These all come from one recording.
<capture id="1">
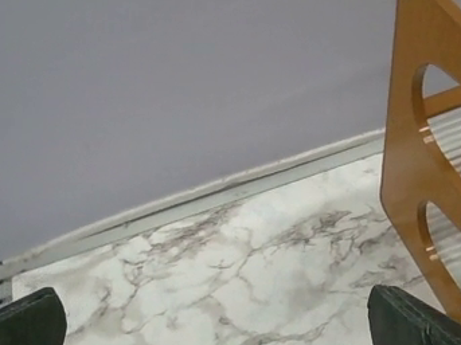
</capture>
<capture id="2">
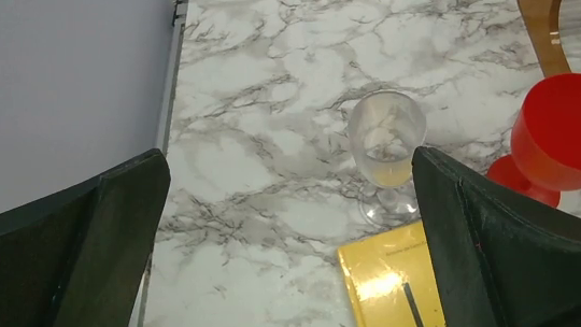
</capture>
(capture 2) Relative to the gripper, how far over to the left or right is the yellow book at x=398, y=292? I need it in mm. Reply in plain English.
95 mm to the right, roughly.
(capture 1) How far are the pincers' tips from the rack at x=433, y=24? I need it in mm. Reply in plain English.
316 mm from the fingertips.
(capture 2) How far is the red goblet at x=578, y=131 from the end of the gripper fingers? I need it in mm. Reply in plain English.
Around 262 mm to the red goblet at x=578, y=131.
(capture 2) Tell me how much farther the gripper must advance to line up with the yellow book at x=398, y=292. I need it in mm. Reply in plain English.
41 mm or so.
